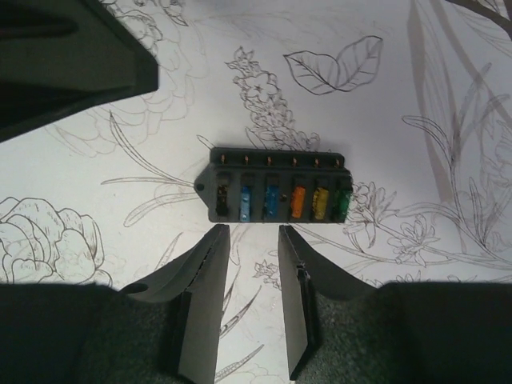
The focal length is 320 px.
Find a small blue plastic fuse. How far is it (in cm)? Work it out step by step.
Pixel: (246, 191)
Edge pixels: (244, 222), (246, 186)
Span in the image = √((246 − 244)² + (222 − 186)²) = 36 px
True span ≈ 2.2 cm
Depth = focal length × true span ÷ span in the image = 320 × 2.2 ÷ 36 = 19.6 cm
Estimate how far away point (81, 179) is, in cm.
20.8
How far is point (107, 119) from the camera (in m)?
0.198
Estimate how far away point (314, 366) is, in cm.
7.0
